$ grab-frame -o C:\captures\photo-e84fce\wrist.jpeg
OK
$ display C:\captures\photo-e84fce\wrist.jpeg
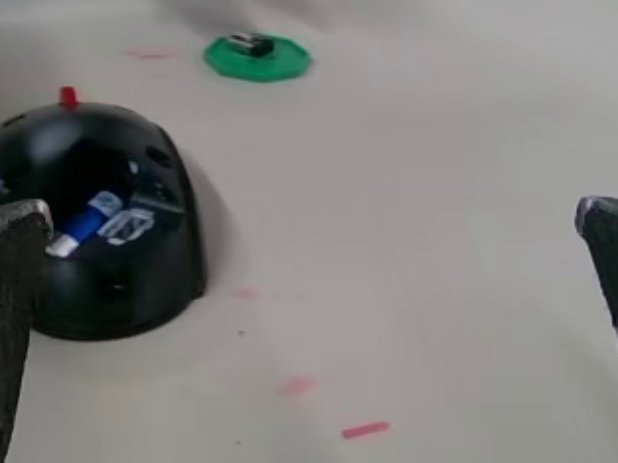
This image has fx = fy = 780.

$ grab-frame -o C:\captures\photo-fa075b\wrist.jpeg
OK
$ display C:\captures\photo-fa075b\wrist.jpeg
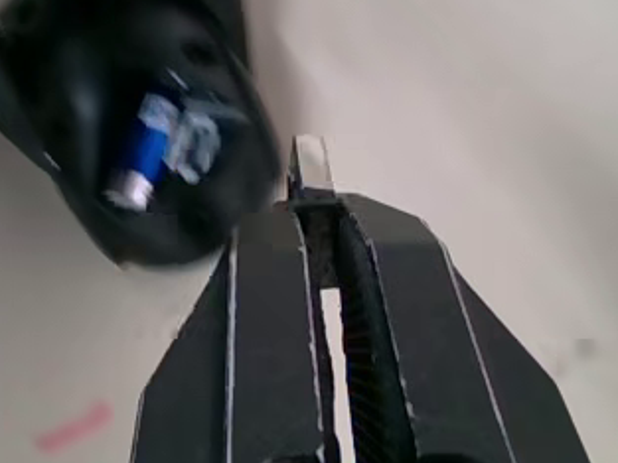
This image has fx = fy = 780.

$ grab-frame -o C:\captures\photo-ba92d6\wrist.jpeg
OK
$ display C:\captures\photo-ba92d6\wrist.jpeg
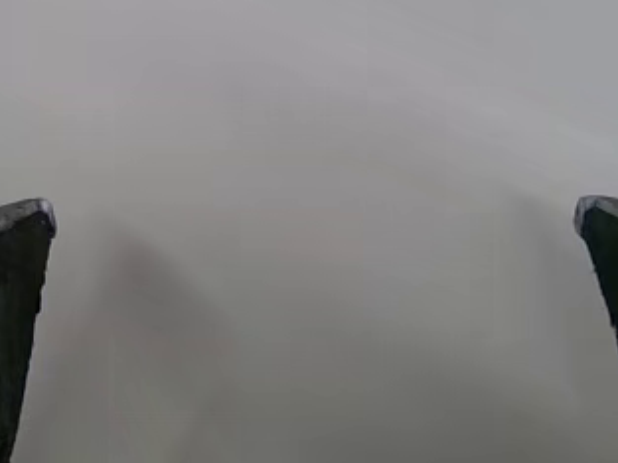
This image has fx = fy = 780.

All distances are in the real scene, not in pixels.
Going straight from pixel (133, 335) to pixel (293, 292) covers 2.4 centimeters.
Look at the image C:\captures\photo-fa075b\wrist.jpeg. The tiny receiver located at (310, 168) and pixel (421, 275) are 3.5 centimeters apart.
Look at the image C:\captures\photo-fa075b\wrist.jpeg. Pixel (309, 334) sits 6.8 centimeters from the camera.
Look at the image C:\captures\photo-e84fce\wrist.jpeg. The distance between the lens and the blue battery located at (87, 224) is 20.3 centimeters.
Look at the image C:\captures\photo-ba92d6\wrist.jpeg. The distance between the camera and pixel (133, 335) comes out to 10.7 centimeters.
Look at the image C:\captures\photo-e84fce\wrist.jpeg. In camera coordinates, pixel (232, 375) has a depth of 18.6 centimeters.
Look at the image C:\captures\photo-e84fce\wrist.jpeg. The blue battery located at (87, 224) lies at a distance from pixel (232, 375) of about 5.7 centimeters.
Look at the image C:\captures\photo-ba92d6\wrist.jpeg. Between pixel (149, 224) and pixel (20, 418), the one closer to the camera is pixel (20, 418).
